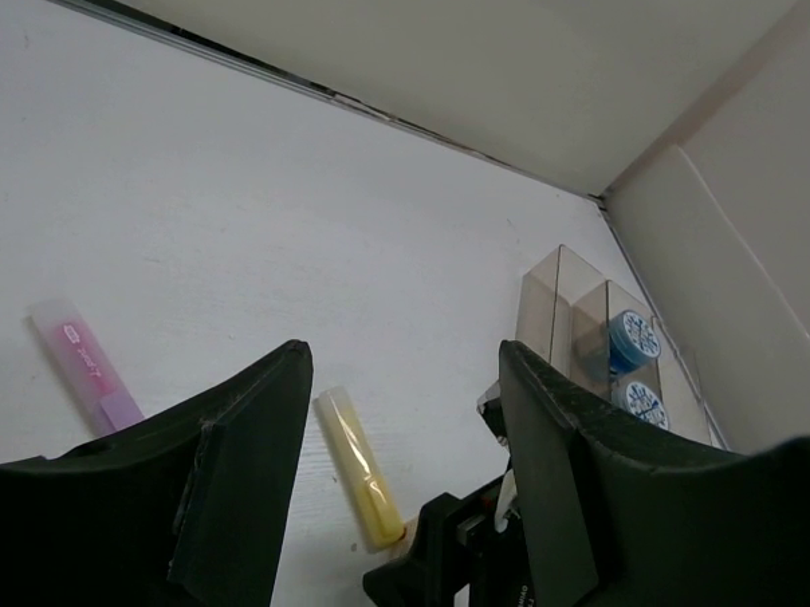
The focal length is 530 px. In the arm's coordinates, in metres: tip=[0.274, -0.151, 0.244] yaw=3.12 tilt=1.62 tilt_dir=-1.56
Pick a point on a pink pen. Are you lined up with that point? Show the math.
Pink pen: at (91, 375)
Going straight down, the gripper lands at: (193, 556)
Error right in the picture ≈ -0.087 m
Error up in the picture ≈ 0.083 m
Picture right, in the arm's axes = (cos(yaw), sin(yaw)) = (cos(3.12), sin(3.12)) = (-1.000, 0.022)
Picture up, in the arm's axes = (-sin(yaw), cos(yaw)) = (-0.022, -1.000)
Move = error right × picture right + error up × picture up = -0.087 × (-1.000, 0.022) + 0.083 × (-0.022, -1.000) = (0.085, -0.085) m
New position = tip + move = (0.274, -0.151) + (0.085, -0.085) = (0.359, -0.236) m
Distance to move = √(0.085² + (-0.085)²) = 0.120 m
Lined up (within 0.02 m)? 0.120 ≥ 0.02, so no
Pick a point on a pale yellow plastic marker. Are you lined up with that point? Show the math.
Pale yellow plastic marker: at (377, 512)
Going straight down, the gripper lands at: (193, 556)
Error right in the picture ≈ 0.110 m
Error up in the picture ≈ 0.042 m
Picture right, in the arm's axes = (cos(yaw), sin(yaw)) = (cos(3.12), sin(3.12)) = (-1.000, 0.022)
Picture up, in the arm's axes = (-sin(yaw), cos(yaw)) = (-0.022, -1.000)
Move = error right × picture right + error up × picture up = 0.110 × (-1.000, 0.022) + 0.042 × (-0.022, -1.000) = (-0.111, -0.040) m
New position = tip + move = (0.274, -0.151) + (-0.111, -0.040) = (0.163, -0.191) m
Distance to move = √((-0.111)² + (-0.040)²) = 0.118 m
Lined up (within 0.02 m)? 0.118 ≥ 0.02, so no
